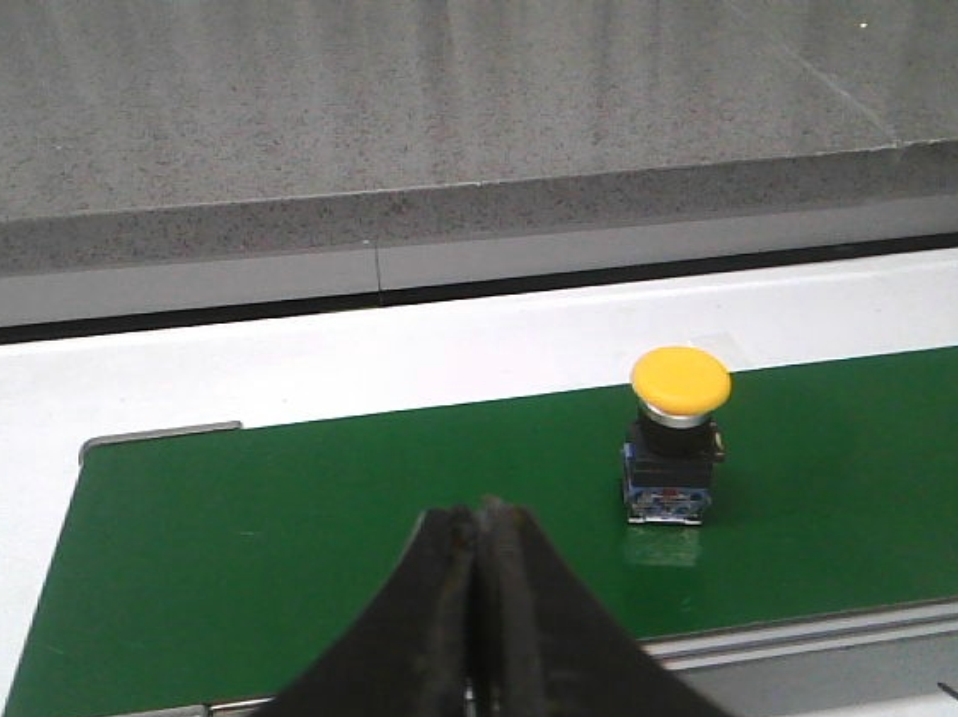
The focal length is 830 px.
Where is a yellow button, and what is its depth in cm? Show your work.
Position in the image: (674, 378)
Edges: (633, 381), (730, 381)
Span in pixels = 730 - 633 = 97 px
Physical span ~ 3.7 cm
Distance from the camera = focal length * physical span / span in pixels = 830 * 3.7 / 97 = 31.7 cm
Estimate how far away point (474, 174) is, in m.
0.57
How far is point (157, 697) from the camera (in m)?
0.31
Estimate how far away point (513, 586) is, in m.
0.09
